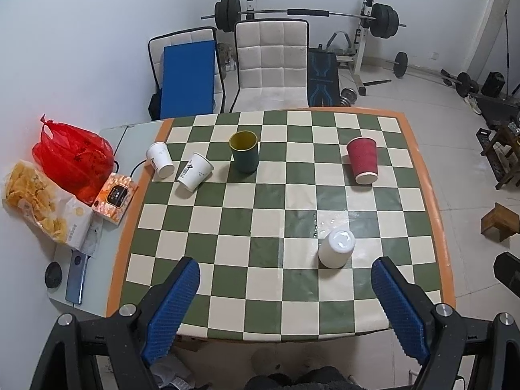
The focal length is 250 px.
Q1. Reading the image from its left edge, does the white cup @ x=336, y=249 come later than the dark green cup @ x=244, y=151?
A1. Yes

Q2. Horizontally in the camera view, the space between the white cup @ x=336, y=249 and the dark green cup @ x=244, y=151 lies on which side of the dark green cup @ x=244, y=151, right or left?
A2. Right

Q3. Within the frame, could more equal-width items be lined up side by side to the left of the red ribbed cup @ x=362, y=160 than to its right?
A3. Yes

